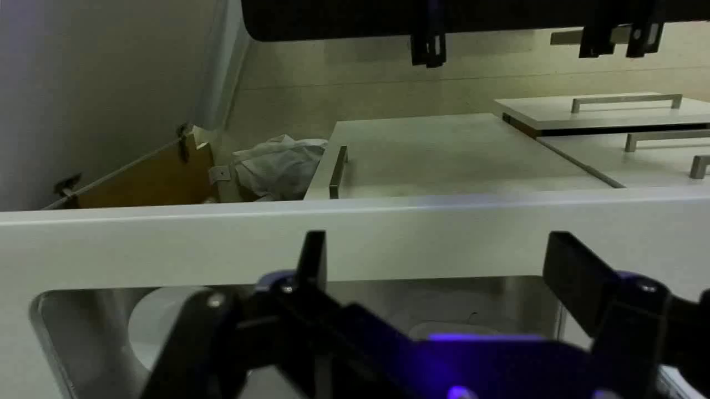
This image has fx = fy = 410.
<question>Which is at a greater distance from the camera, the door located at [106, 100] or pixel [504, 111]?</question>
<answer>Pixel [504, 111].</answer>
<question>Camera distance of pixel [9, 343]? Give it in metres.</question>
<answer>~0.581 m.</answer>
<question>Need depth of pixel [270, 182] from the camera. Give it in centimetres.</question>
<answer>~123.8 cm.</answer>
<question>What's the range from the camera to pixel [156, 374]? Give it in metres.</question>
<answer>~0.083 m.</answer>
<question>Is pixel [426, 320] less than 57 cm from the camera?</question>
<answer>No.</answer>
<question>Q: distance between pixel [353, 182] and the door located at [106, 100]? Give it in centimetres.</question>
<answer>~47.8 cm.</answer>
